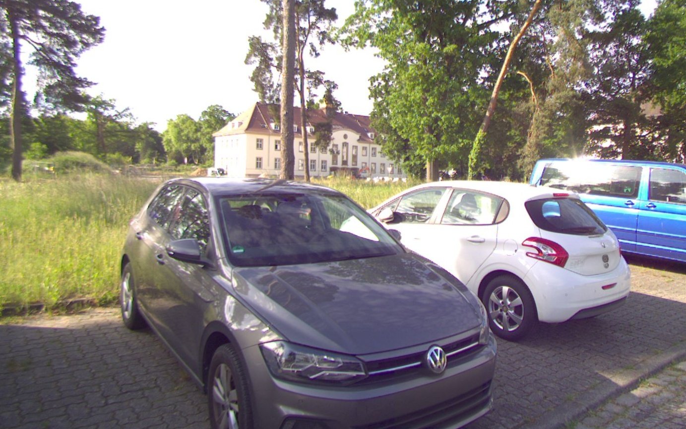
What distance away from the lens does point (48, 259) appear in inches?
257

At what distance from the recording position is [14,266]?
5.87m

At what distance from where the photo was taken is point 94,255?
6548mm

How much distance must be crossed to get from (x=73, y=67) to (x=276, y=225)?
44235mm

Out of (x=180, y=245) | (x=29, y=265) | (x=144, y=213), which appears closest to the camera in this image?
(x=180, y=245)

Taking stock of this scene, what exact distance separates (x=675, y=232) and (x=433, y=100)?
3133cm

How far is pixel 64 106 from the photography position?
41.5 m

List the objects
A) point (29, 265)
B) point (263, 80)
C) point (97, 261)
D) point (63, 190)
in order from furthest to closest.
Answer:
point (263, 80) → point (63, 190) → point (97, 261) → point (29, 265)

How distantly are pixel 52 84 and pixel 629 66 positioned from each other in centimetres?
5077

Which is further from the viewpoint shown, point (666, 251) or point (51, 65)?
point (51, 65)

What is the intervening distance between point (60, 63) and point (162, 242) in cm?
4351

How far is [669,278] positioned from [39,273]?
8.81 metres

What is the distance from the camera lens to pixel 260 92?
50128 millimetres

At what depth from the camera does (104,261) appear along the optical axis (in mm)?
6452

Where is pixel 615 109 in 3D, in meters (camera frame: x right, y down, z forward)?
(26.68, -9.79, 45.68)

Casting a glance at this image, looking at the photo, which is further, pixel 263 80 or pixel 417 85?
pixel 263 80

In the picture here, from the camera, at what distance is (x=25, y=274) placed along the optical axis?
5.81m

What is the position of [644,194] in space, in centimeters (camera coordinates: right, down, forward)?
(544, -34, 846)

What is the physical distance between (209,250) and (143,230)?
89 cm

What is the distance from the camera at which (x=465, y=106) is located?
4173cm

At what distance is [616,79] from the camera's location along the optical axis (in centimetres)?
4263

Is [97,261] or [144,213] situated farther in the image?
[97,261]

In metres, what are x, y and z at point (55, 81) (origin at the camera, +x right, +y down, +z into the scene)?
(-23.39, -10.51, 41.79)
